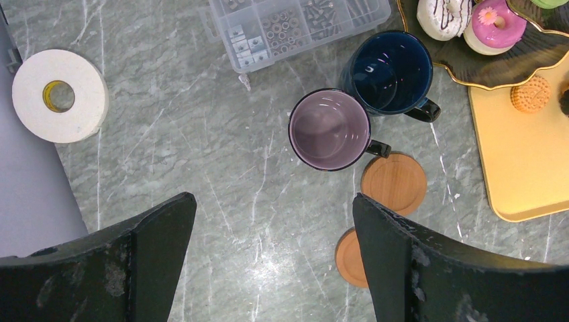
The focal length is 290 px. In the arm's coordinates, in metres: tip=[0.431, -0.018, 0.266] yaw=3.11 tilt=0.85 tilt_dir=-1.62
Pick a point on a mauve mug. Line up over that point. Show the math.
Mauve mug: at (329, 122)
Going straight down, the gripper lands at: (277, 168)
Error right in the image ≈ 0.069 m
Error up in the image ≈ 0.063 m
Image right, in the arm's axes = (cos(yaw), sin(yaw)) = (cos(3.11), sin(3.11)) = (-1.000, 0.032)
Image up, in the arm's axes = (-sin(yaw), cos(yaw)) = (-0.032, -1.000)
Move = error right × image right + error up × image up = 0.069 × (-1.000, 0.032) + 0.063 × (-0.032, -1.000) = (-0.071, -0.061) m
Goal = tip + move = (0.431, -0.018) + (-0.071, -0.061) = (0.360, -0.079) m
Length of the move = √((-0.071)² + (-0.061)²) = 0.094 m
Already lined up (within 0.02 m)? 0.094 ≥ 0.02, so no
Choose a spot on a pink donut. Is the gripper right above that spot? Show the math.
Pink donut: at (496, 37)
Going straight down, the gripper lands at: (277, 168)
Error right in the image ≈ 0.268 m
Error up in the image ≈ 0.165 m
Image right, in the arm's axes = (cos(yaw), sin(yaw)) = (cos(3.11), sin(3.11)) = (-1.000, 0.032)
Image up, in the arm's axes = (-sin(yaw), cos(yaw)) = (-0.032, -1.000)
Move = error right × image right + error up × image up = 0.268 × (-1.000, 0.032) + 0.165 × (-0.032, -1.000) = (-0.273, -0.156) m
Goal = tip + move = (0.431, -0.018) + (-0.273, -0.156) = (0.158, -0.174) m
Length of the move = √((-0.273)² + (-0.156)²) = 0.314 m
Lined up (within 0.02 m)? 0.314 ≥ 0.02, so no
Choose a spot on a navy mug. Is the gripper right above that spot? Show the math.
Navy mug: at (386, 78)
Going straight down, the gripper lands at: (277, 168)
Error right in the image ≈ 0.144 m
Error up in the image ≈ 0.121 m
Image right, in the arm's axes = (cos(yaw), sin(yaw)) = (cos(3.11), sin(3.11)) = (-1.000, 0.032)
Image up, in the arm's axes = (-sin(yaw), cos(yaw)) = (-0.032, -1.000)
Move = error right × image right + error up × image up = 0.144 × (-1.000, 0.032) + 0.121 × (-0.032, -1.000) = (-0.148, -0.116) m
Goal = tip + move = (0.431, -0.018) + (-0.148, -0.116) = (0.283, -0.134) m
Length of the move = √((-0.148)² + (-0.116)²) = 0.188 m
Lined up (within 0.02 m)? 0.188 ≥ 0.02, so no
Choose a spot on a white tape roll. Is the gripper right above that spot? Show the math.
White tape roll: at (56, 67)
Going straight down, the gripper lands at: (277, 168)
Error right in the image ≈ -0.290 m
Error up in the image ≈ 0.131 m
Image right, in the arm's axes = (cos(yaw), sin(yaw)) = (cos(3.11), sin(3.11)) = (-1.000, 0.032)
Image up, in the arm's axes = (-sin(yaw), cos(yaw)) = (-0.032, -1.000)
Move = error right × image right + error up × image up = -0.290 × (-1.000, 0.032) + 0.131 × (-0.032, -1.000) = (0.286, -0.140) m
Goal = tip + move = (0.431, -0.018) + (0.286, -0.140) = (0.717, -0.158) m
Length of the move = √(0.286² + (-0.140)²) = 0.318 m
Lined up (within 0.02 m)? 0.318 ≥ 0.02, so no
